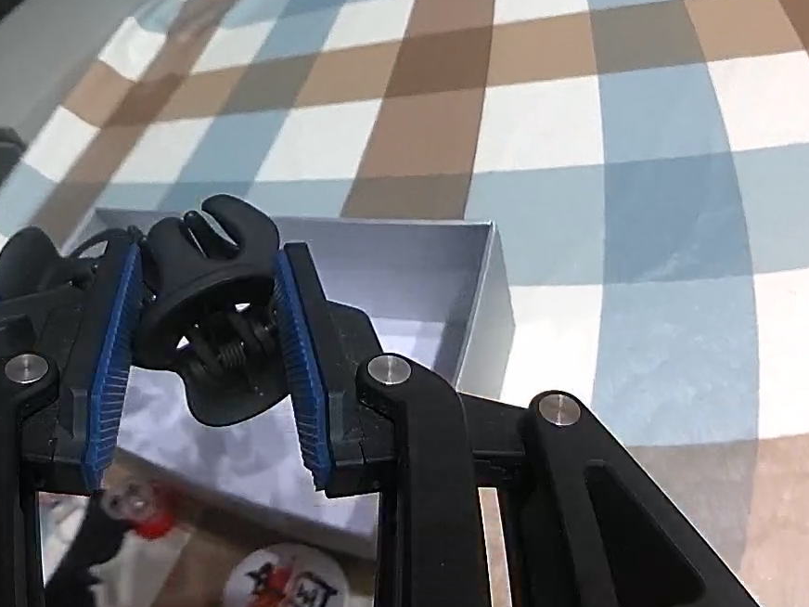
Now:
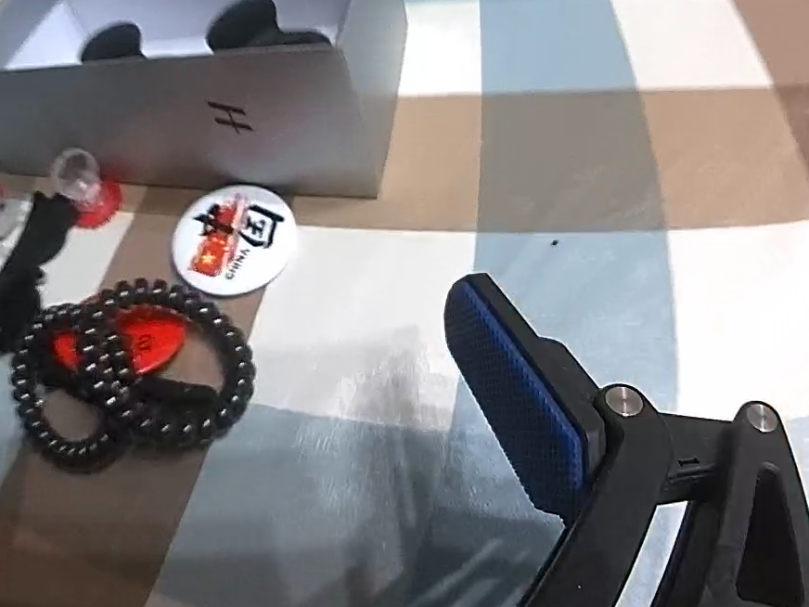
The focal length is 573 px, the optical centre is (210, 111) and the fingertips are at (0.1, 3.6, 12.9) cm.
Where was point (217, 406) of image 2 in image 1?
out of view
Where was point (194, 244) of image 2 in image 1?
[244, 601]
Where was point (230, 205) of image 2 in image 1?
[284, 567]
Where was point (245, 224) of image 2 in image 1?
[296, 591]
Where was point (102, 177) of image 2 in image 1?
[157, 499]
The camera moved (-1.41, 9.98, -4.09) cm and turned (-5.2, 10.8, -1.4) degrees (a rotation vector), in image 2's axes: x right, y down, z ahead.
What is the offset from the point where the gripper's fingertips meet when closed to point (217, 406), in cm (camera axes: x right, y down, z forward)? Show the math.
Same point in image 1: out of view, so can't triangulate
Depth ≈ 14.2 cm
Right of the camera ≈ 0.2 cm
Down from the camera ≈ 8.1 cm
Offset = (right, down, depth) - fingertips = (0.2, 8.1, 14.2) - (0.1, 3.6, 12.9) = (0.1, 4.5, 1.3) cm
Between the fingers? no
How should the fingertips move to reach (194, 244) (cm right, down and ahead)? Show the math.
Same point in image 1: (244, 601)
Lens distortion: too large to triangulate
Depth ≈ 18.8 cm
Right of the camera = (x - centre x) * depth / focal length = (194 - 210) * 18.8 / 573 = -0.5 cm
Down from the camera = (y - centre y) * depth / focal length = (244 - 111) * 18.8 / 573 = 4.4 cm
Offset = (right, down, depth) - fingertips = (-0.5, 4.4, 18.8) - (0.1, 3.6, 12.9) = (-0.6, 0.8, 5.9) cm
Between the fingers? no
